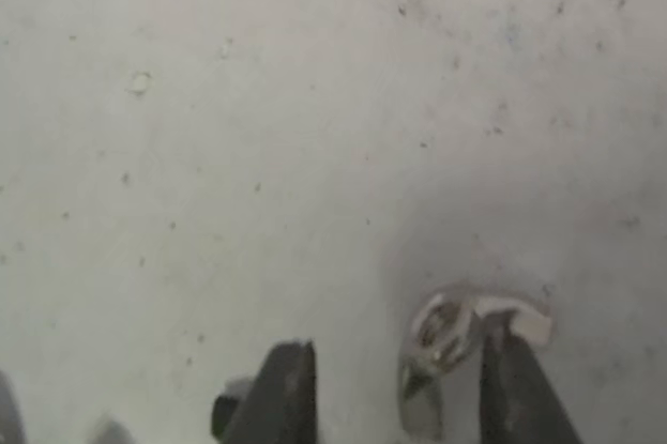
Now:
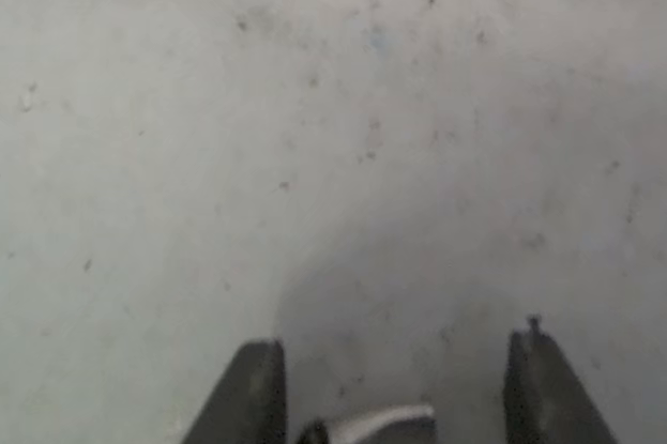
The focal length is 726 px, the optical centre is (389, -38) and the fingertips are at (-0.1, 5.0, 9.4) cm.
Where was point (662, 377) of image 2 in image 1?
out of view
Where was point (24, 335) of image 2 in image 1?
[201, 236]
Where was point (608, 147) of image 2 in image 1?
out of view
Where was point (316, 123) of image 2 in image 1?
[454, 98]
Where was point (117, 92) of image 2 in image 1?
[296, 52]
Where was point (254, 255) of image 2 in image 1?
[392, 198]
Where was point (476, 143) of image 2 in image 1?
[588, 133]
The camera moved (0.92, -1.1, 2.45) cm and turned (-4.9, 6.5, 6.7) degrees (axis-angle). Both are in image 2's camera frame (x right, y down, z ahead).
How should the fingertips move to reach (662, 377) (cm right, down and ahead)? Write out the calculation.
In image 1: out of view, so can't triangulate
Depth ≈ 9.7 cm
Right of the camera ≈ 3.6 cm
Down from the camera ≈ 5.2 cm
Offset = (right, down, depth) − fingertips = (3.6, 5.2, 9.7) − (-0.1, 5.0, 9.4) = (3.7, 0.2, 0.3) cm
Would the fingertips close on that exact spot? maybe
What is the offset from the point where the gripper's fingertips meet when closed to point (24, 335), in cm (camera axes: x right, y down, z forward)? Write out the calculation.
In image 1: (201, 236)
Lens distortion: small
Corrected for the turn = (201, 236) rotated by (4.9, -6.5, -6.7) degrees = (148, 200)
Disparity in y = 200 − 335 = -135 px
Pixels from centre = 200 − (-38) = 238 px
Depth = (focal length × move down − pixels from centre × move ahead) ÷ disparity = (726 × (-1.1) − 238 × 2.45) ÷ (-135) = (-798.6 − 583.1) ÷ (-135) = -1381.7 ÷ (-135) = 10.2 cm
Right of the camera ≈ -5.1 cm
Down from the camera ≈ 4.9 cm
Offset = (right, down, depth) − fingertips = (-5.1, 4.9, 10.2) − (-0.1, 5.0, 9.4) = (-5.0, -0.1, 0.8) cm
Would the fingertips close on that exact spot? no
